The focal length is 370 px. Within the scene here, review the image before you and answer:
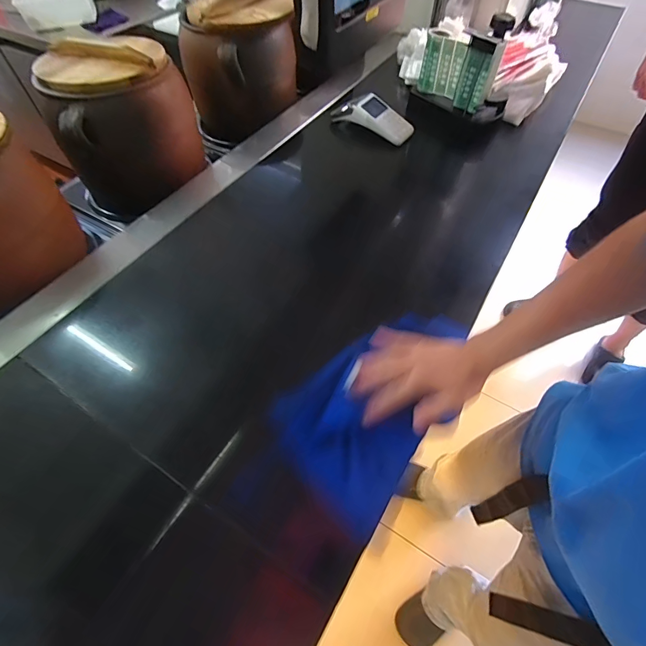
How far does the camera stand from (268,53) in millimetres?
819

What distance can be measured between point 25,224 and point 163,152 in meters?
0.27

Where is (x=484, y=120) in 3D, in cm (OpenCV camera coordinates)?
(34.7, -43.5, 79.7)

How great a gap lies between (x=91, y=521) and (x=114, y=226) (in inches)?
21.68

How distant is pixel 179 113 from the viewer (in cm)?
70.0

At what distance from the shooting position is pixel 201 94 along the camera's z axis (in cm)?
87.0

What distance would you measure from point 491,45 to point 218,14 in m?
0.55

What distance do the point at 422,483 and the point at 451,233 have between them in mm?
779

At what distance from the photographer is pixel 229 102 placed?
0.88 metres

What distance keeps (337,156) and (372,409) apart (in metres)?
0.80

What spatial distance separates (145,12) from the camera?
6.239ft

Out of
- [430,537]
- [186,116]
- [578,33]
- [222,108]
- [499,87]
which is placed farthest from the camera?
[578,33]

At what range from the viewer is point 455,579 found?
952 millimetres

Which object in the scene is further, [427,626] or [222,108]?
[427,626]

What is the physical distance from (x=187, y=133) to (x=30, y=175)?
283 millimetres

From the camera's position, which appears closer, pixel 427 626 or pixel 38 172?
pixel 38 172

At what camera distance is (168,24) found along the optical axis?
58.85 inches

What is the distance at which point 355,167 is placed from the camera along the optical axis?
102.6 cm

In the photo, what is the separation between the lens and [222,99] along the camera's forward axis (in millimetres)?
872

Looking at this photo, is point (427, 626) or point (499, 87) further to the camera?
point (427, 626)

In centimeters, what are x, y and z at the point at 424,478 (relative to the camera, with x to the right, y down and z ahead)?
(31.9, 48.7, 116.2)

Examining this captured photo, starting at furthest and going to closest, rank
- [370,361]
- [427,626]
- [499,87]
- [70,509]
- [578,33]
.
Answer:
[578,33] → [427,626] → [499,87] → [70,509] → [370,361]

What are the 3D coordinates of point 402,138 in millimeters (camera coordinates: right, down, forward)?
(165, -384, 773)
